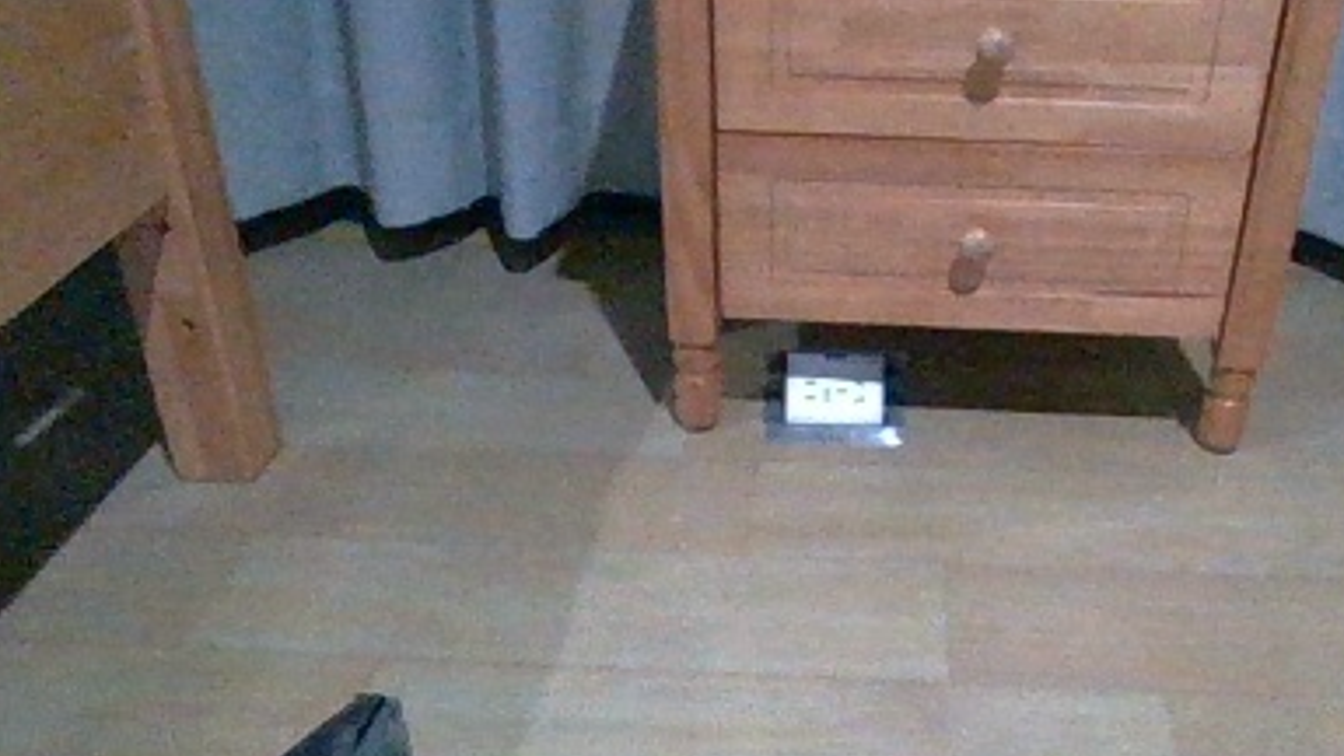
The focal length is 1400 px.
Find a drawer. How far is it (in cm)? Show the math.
Pixel: (855, 26)
Endpoints: (714, 21), (1273, 46)
Span in the image = sqrt((1273 - 714)**2 + (46 - 21)**2) = 560 px
Actual span ~ 36.3 cm
Depth = focal length * actual span / span in the image = 1400 * 36.3 / 560 = 90.7 cm
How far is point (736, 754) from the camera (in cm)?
83.1
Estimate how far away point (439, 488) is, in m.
1.069
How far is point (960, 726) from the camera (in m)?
0.855
